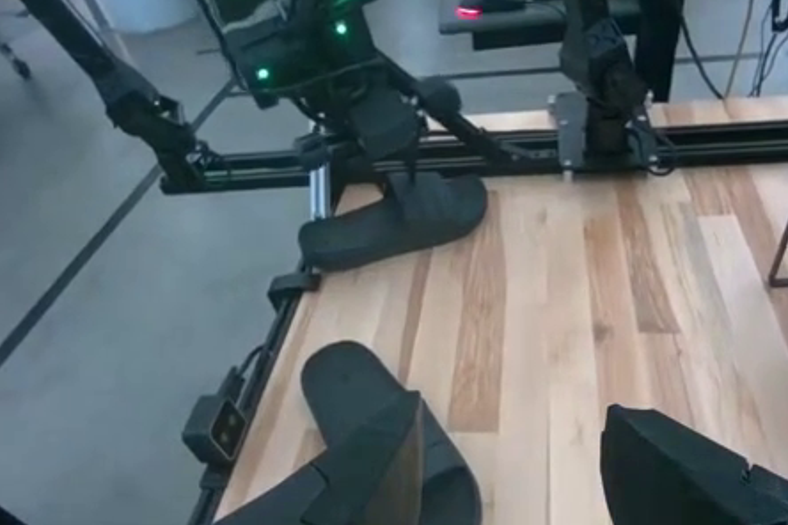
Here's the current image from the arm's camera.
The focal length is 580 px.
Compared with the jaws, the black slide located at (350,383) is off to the left.
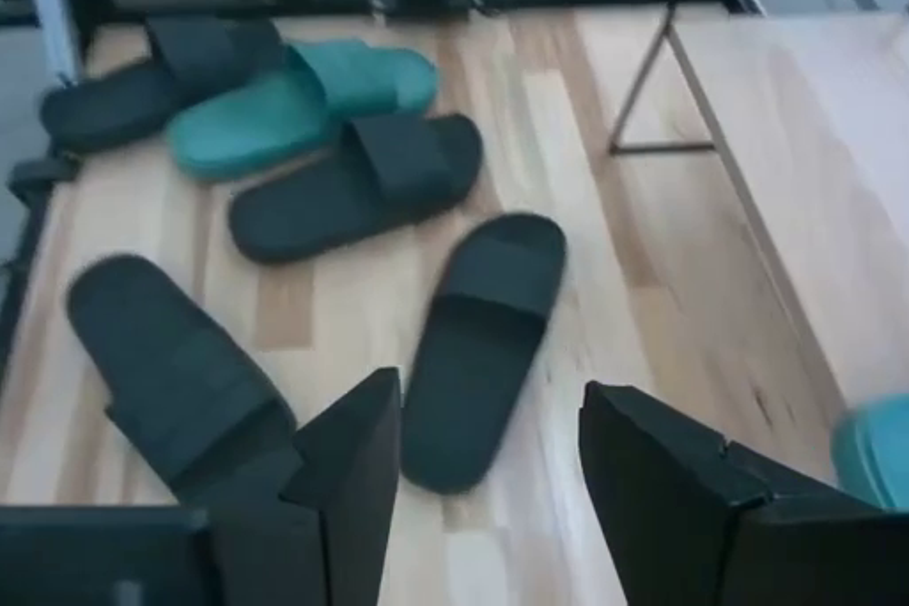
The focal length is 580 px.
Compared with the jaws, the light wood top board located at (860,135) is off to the right.
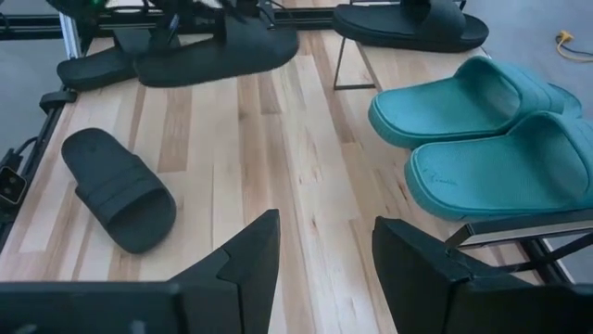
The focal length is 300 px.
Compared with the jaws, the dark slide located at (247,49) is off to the left.
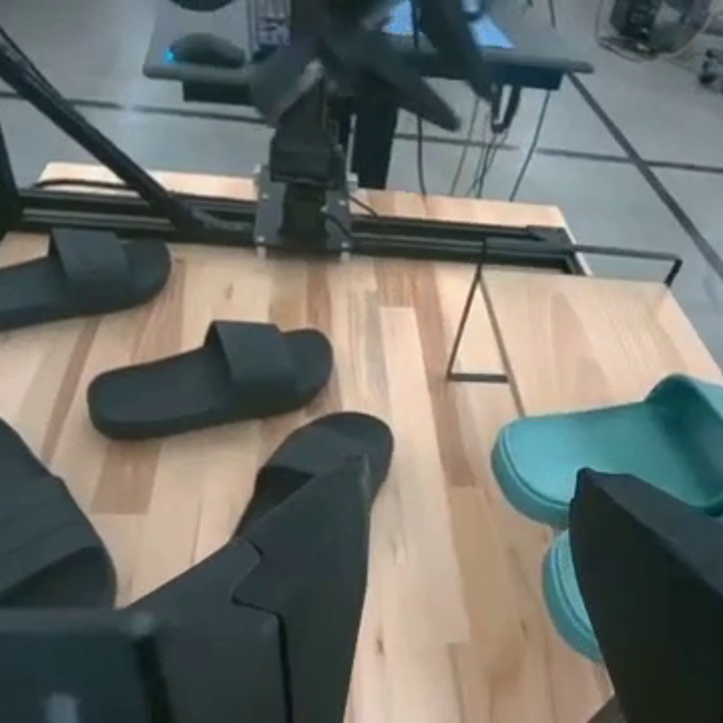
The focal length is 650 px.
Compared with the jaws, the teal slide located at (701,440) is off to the right.
